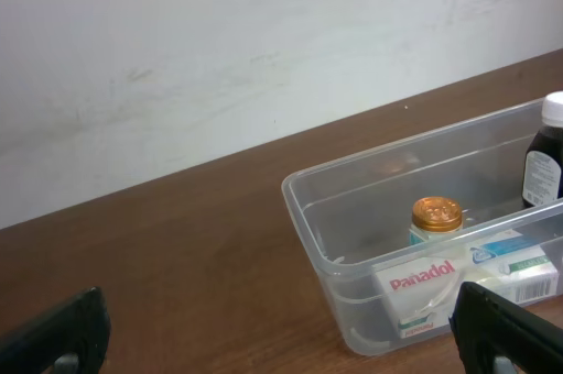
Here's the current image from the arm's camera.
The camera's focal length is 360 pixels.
Does the TCP fall short of the dark bottle at (559, 154) after 300 millimeters along its heading? (yes/no) no
left or right to line up w/ the dark bottle at (559, 154)? right
my fingertips and the gold-lidded balm jar at (435, 209): how far apart, in mm? Roughly is fine. approximately 238 millimeters
